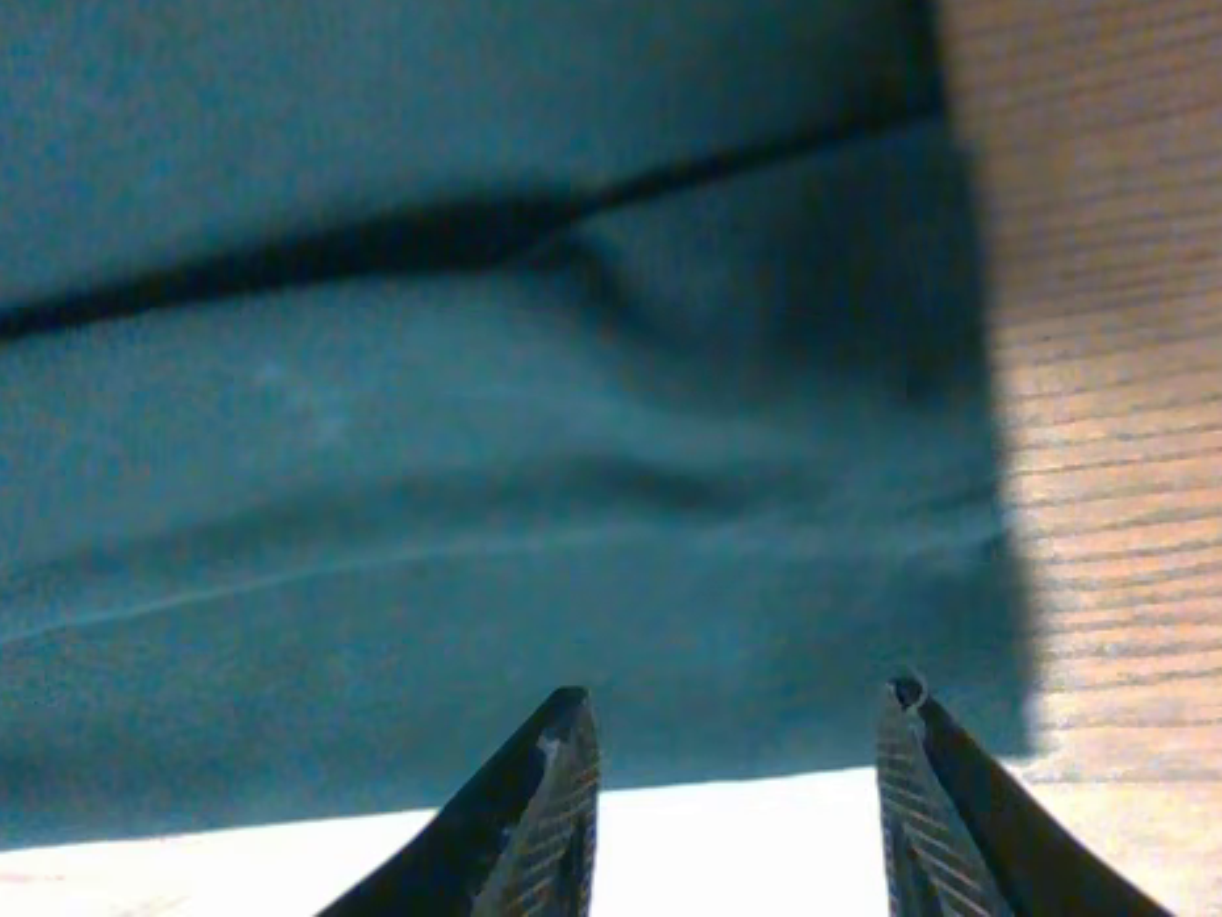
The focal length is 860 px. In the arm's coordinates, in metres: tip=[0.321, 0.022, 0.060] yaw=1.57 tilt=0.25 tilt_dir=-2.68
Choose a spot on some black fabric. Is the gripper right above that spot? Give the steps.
Black fabric: pixel (442, 377)
Spot straight below the gripper: (775, 545)
Gap right in the image ~ -0.062 m
Gap up in the image ~ 0.033 m
Image right, in the arm's axes = (cos(yaw), sin(yaw)) = (cos(1.57), sin(1.57)) = (0.001, 1.000)
Image up, in the arm's axes = (-sin(yaw), cos(yaw)) = (-1.000, 0.001)
Move = gap right * image right + gap up * image up = -0.062 * (0.001, 1.000) + 0.033 * (-1.000, 0.001) = (-0.033, -0.062) m
New position = tip + move = (0.321, 0.022) + (-0.033, -0.062) = (0.288, -0.040) m
Distance to move = sqrt((-0.033)**2 + (-0.062)**2) = 0.070 m
Lined up (within 0.02 m)? 0.070 >= 0.02, so no
